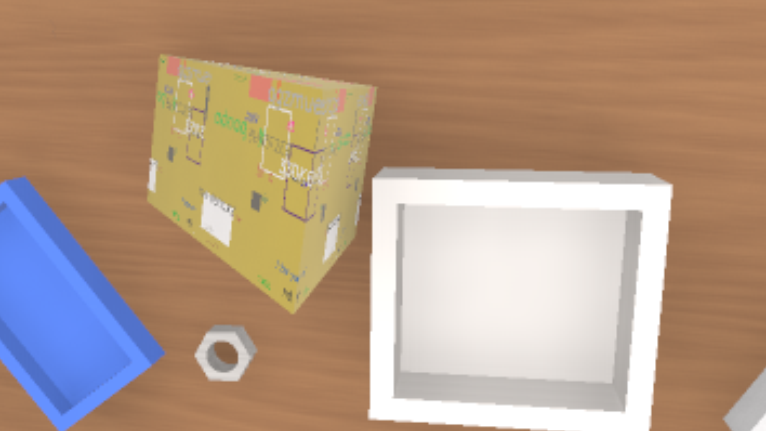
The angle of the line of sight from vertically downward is 11 degrees.
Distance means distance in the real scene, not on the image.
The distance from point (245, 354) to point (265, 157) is 10 cm.
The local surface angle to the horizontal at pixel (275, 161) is 54 degrees.
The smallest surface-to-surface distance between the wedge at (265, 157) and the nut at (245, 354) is 4 cm.
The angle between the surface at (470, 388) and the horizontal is 90 degrees.
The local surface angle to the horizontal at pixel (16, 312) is 1 degree.
